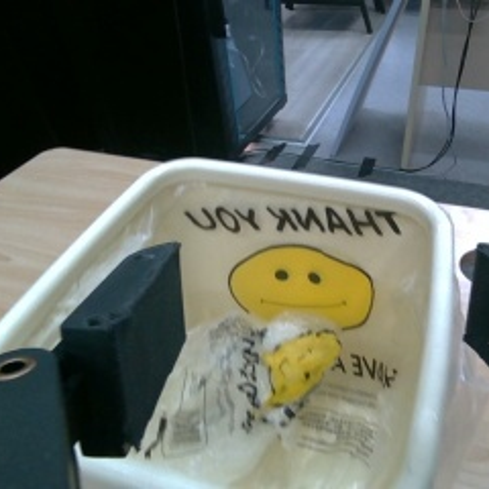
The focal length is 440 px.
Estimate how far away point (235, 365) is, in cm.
24.3
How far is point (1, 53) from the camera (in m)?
1.063
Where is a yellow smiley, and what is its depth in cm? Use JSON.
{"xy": [298, 280], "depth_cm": 26.5}
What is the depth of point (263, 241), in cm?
25.6
